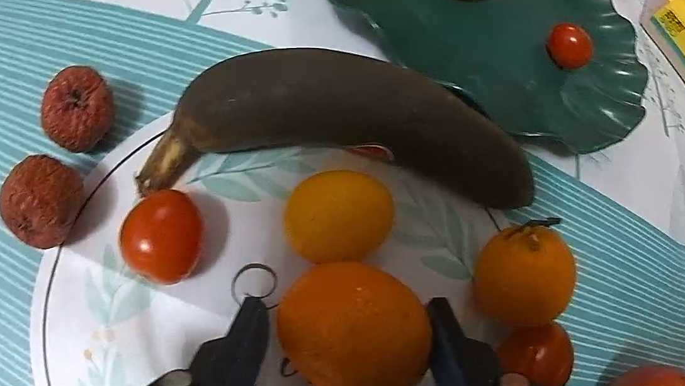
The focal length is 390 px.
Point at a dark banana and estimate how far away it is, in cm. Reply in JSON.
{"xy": [305, 94], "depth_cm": 12.4}
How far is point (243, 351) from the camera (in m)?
0.090
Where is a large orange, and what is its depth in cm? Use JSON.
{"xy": [354, 330], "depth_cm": 9.6}
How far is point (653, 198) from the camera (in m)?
0.192
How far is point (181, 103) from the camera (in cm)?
12.2
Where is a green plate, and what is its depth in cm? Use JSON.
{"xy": [483, 45], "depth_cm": 18.0}
